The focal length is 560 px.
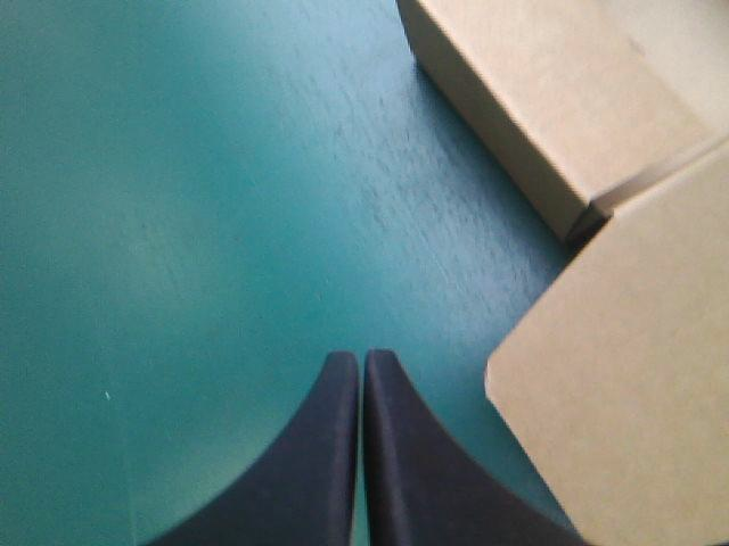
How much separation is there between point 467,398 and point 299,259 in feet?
0.487

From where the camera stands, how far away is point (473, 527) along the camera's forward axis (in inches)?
2.40

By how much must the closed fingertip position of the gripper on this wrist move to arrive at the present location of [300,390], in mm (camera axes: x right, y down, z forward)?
(-42, 66, 258)

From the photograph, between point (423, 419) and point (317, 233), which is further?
point (317, 233)

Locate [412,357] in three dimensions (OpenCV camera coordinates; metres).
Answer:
(0.034, 0.073, 0.368)

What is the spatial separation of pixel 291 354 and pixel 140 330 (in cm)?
11.9

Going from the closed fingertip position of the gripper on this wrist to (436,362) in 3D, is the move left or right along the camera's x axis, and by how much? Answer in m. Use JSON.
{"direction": "right", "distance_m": 0.048}

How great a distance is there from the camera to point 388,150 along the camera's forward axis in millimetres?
408

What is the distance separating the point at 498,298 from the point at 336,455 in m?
0.302

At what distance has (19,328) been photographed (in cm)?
44.2

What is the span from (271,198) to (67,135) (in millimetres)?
199

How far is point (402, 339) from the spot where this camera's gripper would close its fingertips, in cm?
25.5

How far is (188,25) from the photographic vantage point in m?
0.479

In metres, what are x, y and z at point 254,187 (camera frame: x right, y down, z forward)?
(-0.080, -0.044, 0.426)

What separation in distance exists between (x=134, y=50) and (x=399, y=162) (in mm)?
259

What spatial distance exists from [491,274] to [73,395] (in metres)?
0.313

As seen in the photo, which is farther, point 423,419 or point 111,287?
point 111,287

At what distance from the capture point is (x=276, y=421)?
0.377 metres

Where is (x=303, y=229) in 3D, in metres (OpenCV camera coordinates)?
(-0.041, -0.012, 0.407)

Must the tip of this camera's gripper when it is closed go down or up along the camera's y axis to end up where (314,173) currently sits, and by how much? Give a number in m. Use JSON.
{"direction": "up", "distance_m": 0.085}

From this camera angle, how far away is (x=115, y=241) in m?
0.440

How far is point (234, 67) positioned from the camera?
458mm

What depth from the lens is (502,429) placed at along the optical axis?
0.346 meters

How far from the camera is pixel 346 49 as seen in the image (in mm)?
438

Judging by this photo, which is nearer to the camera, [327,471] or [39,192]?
[327,471]
